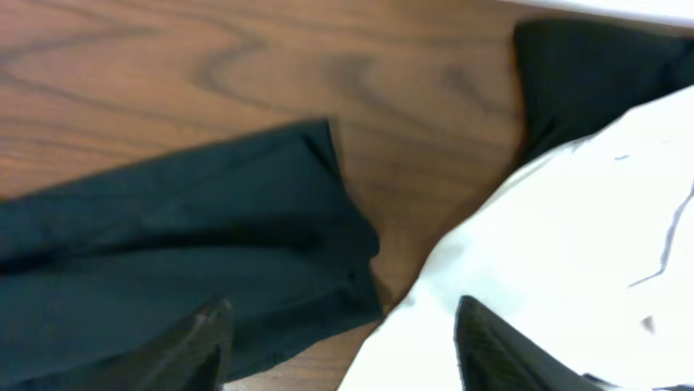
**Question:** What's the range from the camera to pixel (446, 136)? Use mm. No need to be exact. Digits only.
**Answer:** 233

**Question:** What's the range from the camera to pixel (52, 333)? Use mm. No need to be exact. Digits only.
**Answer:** 194

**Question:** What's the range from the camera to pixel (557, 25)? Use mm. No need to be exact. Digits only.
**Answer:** 245

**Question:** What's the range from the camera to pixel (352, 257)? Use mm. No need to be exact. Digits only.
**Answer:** 212

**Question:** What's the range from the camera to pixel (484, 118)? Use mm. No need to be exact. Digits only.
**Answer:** 237

